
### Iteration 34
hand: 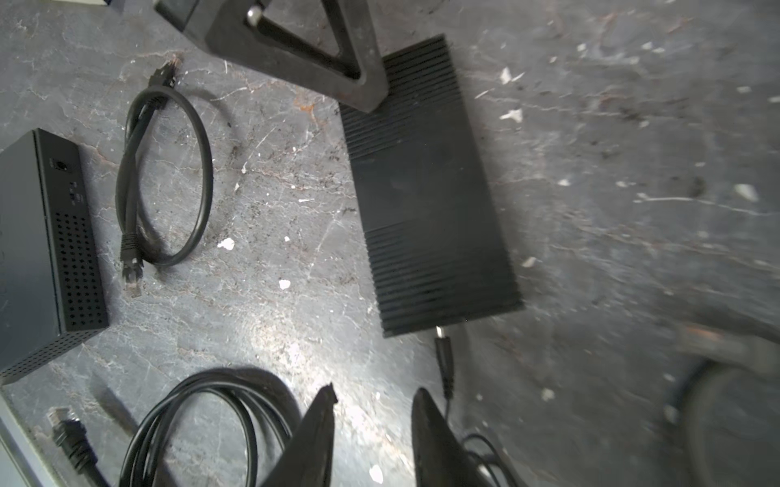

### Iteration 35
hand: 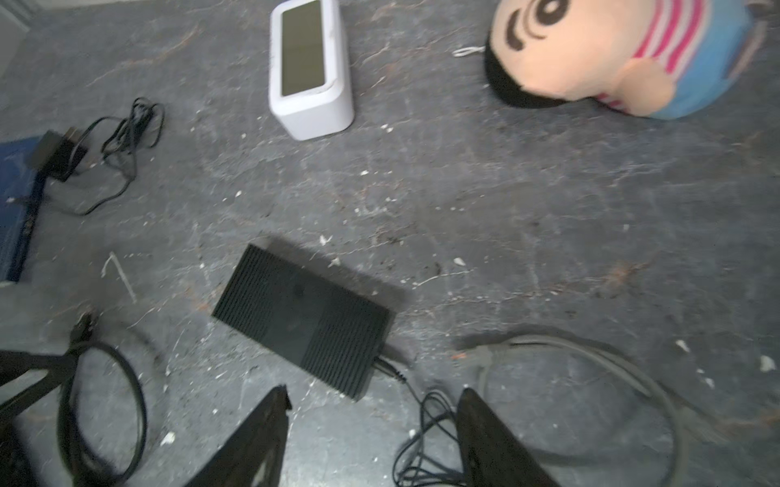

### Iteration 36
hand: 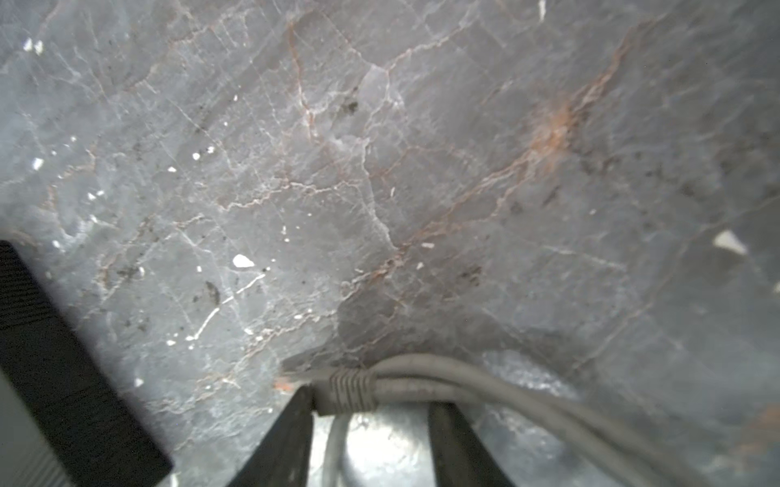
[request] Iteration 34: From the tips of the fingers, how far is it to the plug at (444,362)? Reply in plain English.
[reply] Straight-line range from the fingertips to the plug at (444,362): 0.061 meters.

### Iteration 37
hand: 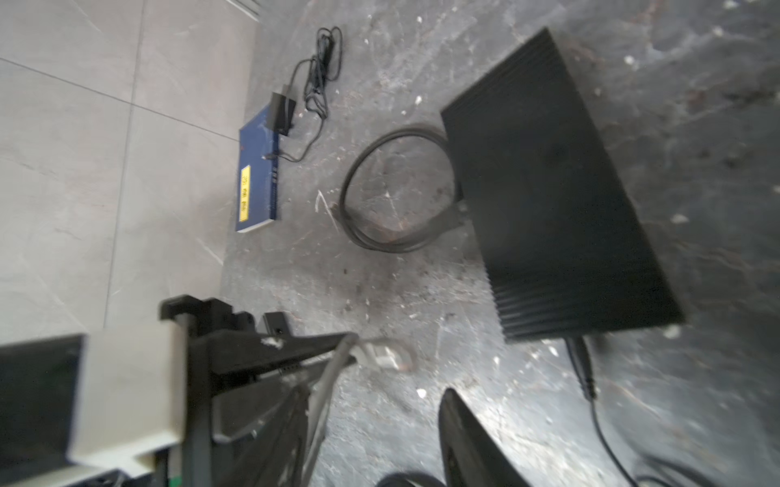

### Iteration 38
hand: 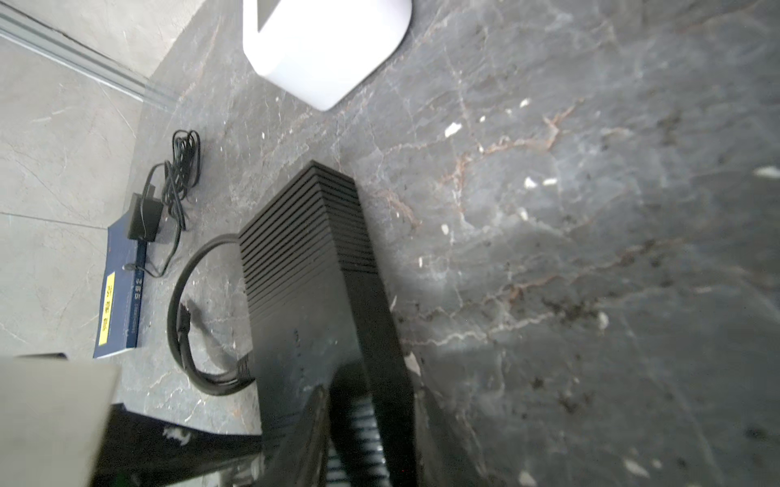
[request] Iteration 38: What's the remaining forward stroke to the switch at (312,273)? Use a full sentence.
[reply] Along where the gripper points, the separation between its tips and the switch at (312,273) is 0.031 meters.

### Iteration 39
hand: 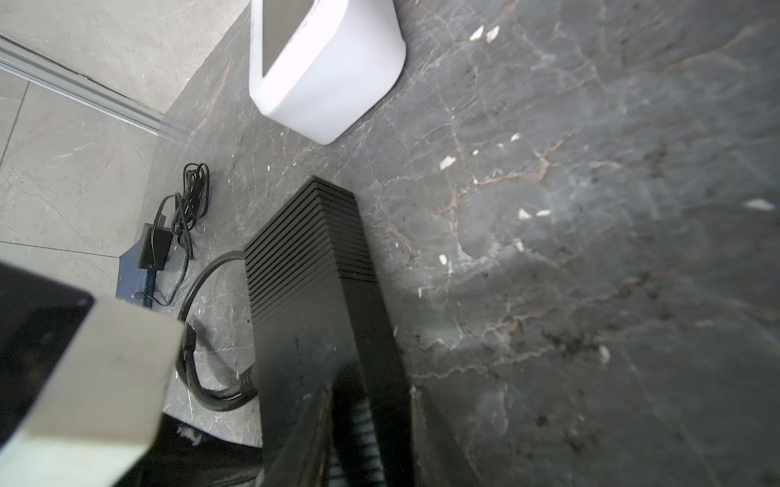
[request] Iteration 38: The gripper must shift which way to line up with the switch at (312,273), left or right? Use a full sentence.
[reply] Measured against the claw, the switch at (312,273) lies left.
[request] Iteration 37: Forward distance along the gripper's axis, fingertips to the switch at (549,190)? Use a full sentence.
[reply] In the gripper's forward direction, the gap from the tips to the switch at (549,190) measures 0.066 meters.
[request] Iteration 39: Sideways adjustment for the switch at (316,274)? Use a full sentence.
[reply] The horizontal offset in the image from the tool tip to the switch at (316,274) is 0.021 meters to the left.
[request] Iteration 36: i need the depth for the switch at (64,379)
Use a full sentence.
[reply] As far as I can tell, the switch at (64,379) is 0.119 meters from the camera.
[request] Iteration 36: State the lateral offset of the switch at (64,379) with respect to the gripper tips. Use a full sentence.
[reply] Measured left/right from the fingertips, the switch at (64,379) sits 0.135 meters to the left.
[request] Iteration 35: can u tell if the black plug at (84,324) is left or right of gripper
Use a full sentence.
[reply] In the photo, the black plug at (84,324) is found to the left of the gripper.
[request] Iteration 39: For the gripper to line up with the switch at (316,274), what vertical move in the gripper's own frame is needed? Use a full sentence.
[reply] Relative to where the jaws point in the wrist view, the switch at (316,274) is 0.029 meters up.
